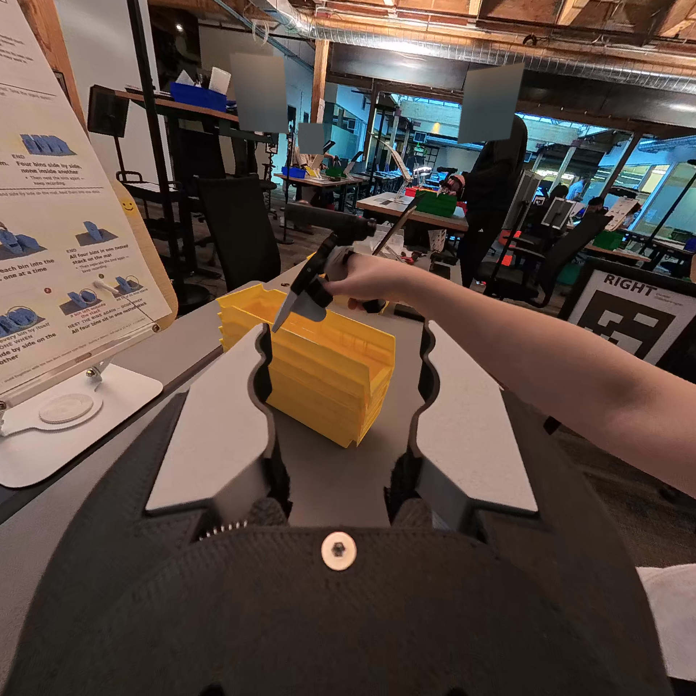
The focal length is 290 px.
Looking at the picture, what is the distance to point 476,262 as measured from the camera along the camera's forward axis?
2.224 meters

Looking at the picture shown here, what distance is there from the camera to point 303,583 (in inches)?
1.83

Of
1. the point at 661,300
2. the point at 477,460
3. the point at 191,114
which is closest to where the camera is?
the point at 477,460

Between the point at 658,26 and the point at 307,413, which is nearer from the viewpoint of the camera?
the point at 307,413

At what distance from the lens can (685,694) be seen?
0.283 metres

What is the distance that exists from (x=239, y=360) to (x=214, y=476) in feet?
0.150

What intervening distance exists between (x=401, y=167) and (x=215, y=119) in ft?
4.437

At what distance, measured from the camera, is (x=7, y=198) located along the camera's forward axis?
312mm

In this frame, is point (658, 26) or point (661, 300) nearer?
point (661, 300)

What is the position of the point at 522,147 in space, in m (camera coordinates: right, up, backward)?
(1.041, 1.199, -1.745)

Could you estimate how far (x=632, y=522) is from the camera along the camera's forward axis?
51.48 inches

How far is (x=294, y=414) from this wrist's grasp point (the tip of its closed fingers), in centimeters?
39.5

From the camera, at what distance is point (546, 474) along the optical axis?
66 mm

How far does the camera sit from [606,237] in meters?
3.486

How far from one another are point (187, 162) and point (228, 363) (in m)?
3.191

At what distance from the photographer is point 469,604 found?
1.74 inches

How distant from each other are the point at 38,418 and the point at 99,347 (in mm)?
172

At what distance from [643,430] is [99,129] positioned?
334.3 cm

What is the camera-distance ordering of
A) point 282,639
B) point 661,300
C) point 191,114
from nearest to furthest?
1. point 282,639
2. point 661,300
3. point 191,114

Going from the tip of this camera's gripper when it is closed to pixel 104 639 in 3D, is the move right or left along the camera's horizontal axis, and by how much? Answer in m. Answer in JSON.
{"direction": "left", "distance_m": 0.034}

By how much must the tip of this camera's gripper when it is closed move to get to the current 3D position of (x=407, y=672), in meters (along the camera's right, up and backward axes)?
(0.008, -0.057, 0.114)

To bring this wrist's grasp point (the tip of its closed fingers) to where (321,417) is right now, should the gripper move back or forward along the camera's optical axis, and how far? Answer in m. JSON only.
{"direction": "forward", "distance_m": 0.325}

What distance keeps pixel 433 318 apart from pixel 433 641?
0.344 meters

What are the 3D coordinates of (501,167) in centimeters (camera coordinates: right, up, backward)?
(93.9, 110.6, -179.1)

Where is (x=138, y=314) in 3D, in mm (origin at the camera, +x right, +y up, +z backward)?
(-315, 50, -439)

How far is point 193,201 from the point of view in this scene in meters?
2.668

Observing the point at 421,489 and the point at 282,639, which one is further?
the point at 421,489
